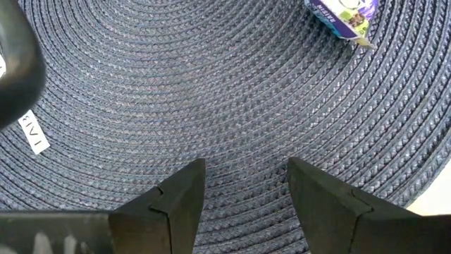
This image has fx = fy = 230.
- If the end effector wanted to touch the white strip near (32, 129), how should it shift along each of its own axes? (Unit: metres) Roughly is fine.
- left: 0.13 m, up: 0.01 m, forward: 0.03 m
